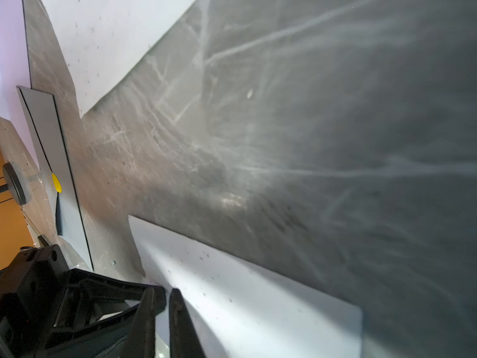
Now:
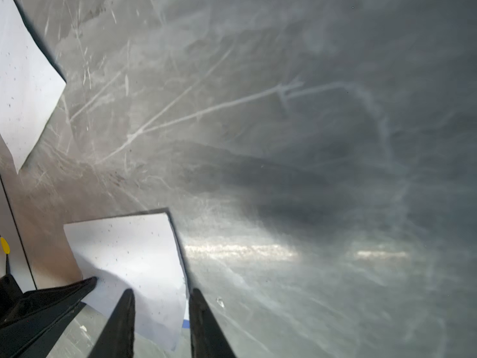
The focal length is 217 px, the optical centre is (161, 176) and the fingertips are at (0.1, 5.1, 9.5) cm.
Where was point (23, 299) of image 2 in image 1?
[74, 286]
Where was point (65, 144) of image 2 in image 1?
[176, 104]
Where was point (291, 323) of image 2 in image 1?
out of view
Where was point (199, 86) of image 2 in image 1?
out of view
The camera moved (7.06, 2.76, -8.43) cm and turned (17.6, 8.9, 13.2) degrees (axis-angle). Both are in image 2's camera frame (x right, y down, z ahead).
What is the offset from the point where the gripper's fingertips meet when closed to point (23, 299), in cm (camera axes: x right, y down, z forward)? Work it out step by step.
Same point in image 1: (74, 286)
Lens distortion: small
With the camera's turn undone = (74, 286) rotated by (-17.6, -8.9, -13.2) degrees = (48, 435)
Parallax in y = 435 - 299 = 136 px
Pixels from centre = 435 - 176 = 259 px
Depth = (focal length · move down - pixels from centre · move ahead) / parallax = (217 · 2.76 - 259 · (-8.43)) / 136 = (598.92 - (-2183.37)) / 136 = 2782.29 / 136 = 20.5 cm
Right of the camera ≈ -13.1 cm
Down from the camera ≈ 10.9 cm
From the fingertips = (right, down, depth) - fingertips = (-13.1, 10.9, 20.5) - (0.1, 5.1, 9.5) = (-13.2, 5.8, 11.0) cm
Would the fingertips close on that exact spot? no
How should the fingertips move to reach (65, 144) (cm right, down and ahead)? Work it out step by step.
Same point in image 1: (176, 104)
Lens distortion: small
With the camera's turn undone = (176, 104) rotated by (-17.6, -8.9, -13.2) degrees = (134, 175)
Parallax in x = 134 - 65 = 69 px
Pixels from centre = 134 - 161 = -27 px
Depth = (focal length · move right - pixels from centre · move ahead) / parallax = (217 · 7.06 - (-27) · (-8.43)) / 69 = (1532.02 - 227.61) / 69 = 1304.41 / 69 = 18.9 cm
Right of the camera ≈ -8.4 cm
Down from the camera ≈ -2.6 cm
From the fingertips = (right, down, depth) - fingertips = (-8.4, -2.6, 18.9) - (0.1, 5.1, 9.5) = (-8.5, -7.7, 9.4) cm
Would the fingertips close on that exact spot? no
